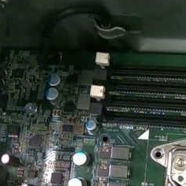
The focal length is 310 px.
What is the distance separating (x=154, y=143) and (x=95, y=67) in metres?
0.057

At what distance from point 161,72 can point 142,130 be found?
37 millimetres

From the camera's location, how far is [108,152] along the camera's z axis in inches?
6.97

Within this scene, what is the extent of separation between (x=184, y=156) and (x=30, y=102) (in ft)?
0.312

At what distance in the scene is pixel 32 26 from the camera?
0.606 feet

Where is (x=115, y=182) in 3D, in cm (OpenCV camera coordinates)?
(1.3, 5.0, 17.0)

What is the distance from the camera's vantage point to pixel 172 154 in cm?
16.8

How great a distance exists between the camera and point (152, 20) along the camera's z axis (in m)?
0.164

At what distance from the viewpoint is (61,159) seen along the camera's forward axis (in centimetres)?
17.9

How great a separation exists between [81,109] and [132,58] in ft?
0.144

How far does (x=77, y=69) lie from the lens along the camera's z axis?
0.635 ft

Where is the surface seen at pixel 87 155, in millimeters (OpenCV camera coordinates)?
(-3, 35, 174)

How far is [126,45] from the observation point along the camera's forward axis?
19.1cm

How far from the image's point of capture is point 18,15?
6.96 inches

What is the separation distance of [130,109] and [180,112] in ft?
0.094

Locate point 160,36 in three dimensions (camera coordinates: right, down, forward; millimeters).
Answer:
(38, -31, 176)

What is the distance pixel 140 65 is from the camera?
19.0cm

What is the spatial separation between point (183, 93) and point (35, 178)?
99mm
